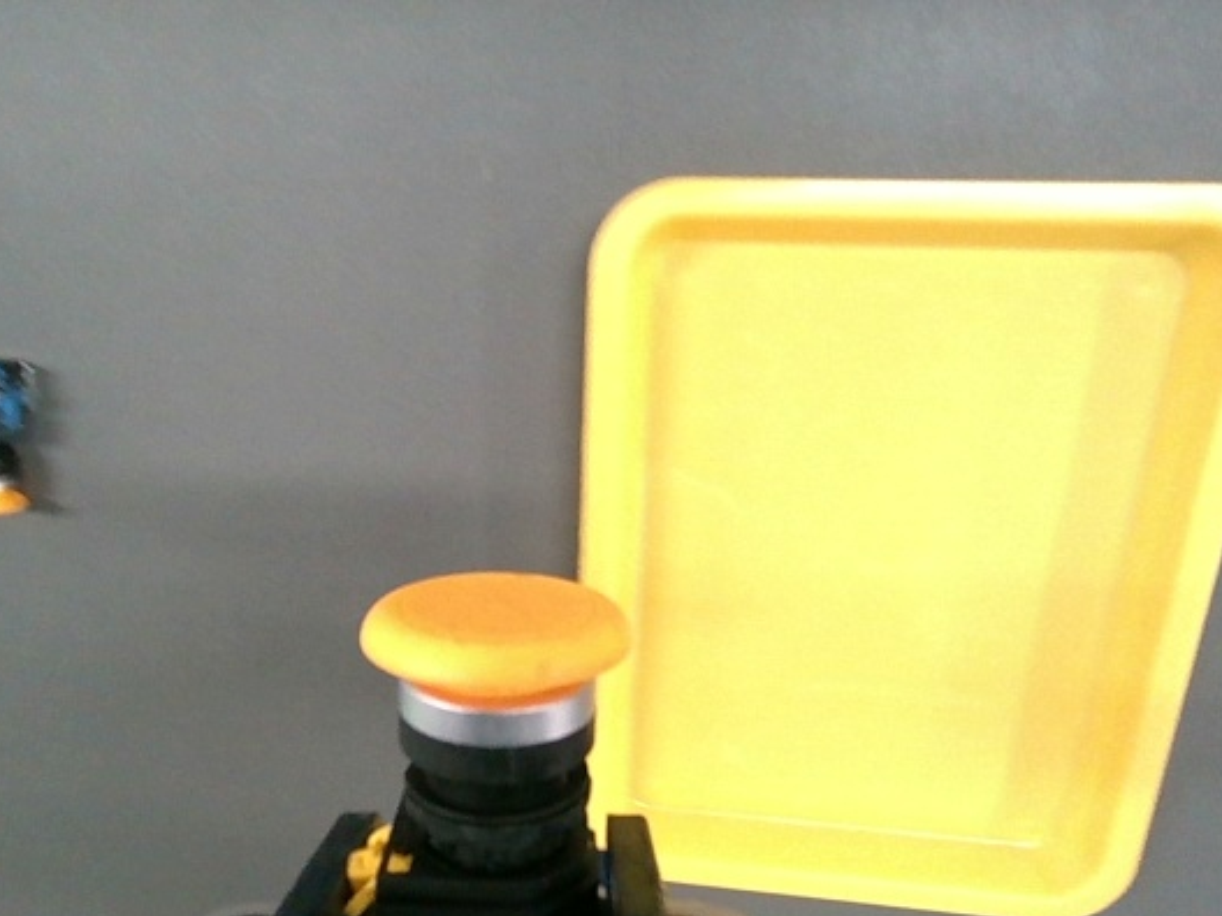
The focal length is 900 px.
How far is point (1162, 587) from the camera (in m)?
0.382
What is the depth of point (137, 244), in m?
0.434
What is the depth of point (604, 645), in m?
0.133
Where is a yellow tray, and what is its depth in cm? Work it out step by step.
Position in the image: (919, 430)
Opposite edges: (911, 904), (930, 183)
Apparent size = sqrt((930 - 911)^2 + (904 - 183)^2) = 721 px
Actual size ≈ 33.5 cm
Distance = focal length * actual size / apparent size = 900 * 33.5 / 721 = 41.8 cm
